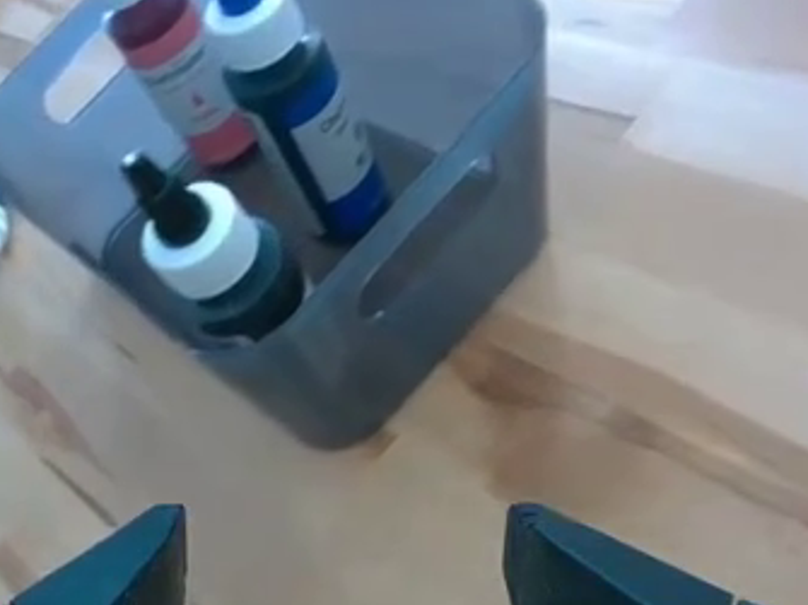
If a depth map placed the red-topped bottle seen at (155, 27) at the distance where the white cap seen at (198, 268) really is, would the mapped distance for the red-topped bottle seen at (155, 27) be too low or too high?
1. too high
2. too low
2
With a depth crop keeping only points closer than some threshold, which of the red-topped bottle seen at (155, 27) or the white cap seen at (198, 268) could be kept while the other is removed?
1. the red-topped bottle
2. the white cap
2
